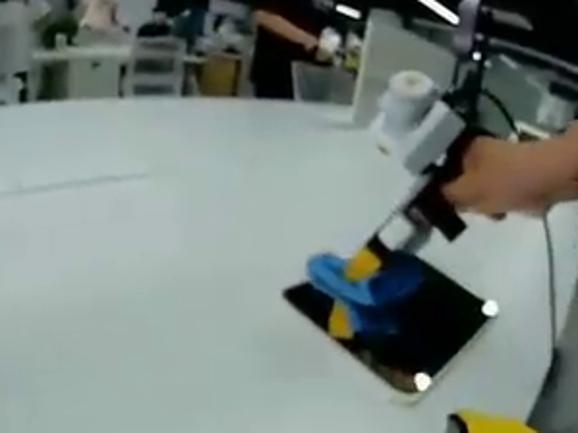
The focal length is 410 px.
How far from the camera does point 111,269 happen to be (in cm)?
36.1

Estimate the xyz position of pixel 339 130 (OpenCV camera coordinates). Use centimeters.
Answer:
(16.2, -26.6, 125.6)

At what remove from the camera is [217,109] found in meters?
1.193

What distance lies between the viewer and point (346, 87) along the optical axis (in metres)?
1.878

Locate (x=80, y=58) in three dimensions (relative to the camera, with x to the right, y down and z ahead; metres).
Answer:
(-1.430, -1.157, 2.486)

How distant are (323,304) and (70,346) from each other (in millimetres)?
232

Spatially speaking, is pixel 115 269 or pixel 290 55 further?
pixel 290 55

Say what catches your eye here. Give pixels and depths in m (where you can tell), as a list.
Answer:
- blue cleaning cloth [381,292]: 0.382 m
- dark rectangular mirror [424,329]
- big white round table [64,287]: 0.318 m

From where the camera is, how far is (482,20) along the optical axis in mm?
1865

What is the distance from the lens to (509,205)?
0.319m

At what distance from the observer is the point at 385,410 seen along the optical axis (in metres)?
0.281

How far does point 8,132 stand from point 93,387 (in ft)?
2.266

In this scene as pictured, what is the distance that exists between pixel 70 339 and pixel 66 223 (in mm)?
198

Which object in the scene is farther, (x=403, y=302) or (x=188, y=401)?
(x=403, y=302)

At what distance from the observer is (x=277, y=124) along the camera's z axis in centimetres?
114.1

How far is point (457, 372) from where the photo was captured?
33.8cm

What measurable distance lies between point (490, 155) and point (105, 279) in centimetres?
36.1

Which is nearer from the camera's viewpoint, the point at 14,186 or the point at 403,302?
the point at 403,302
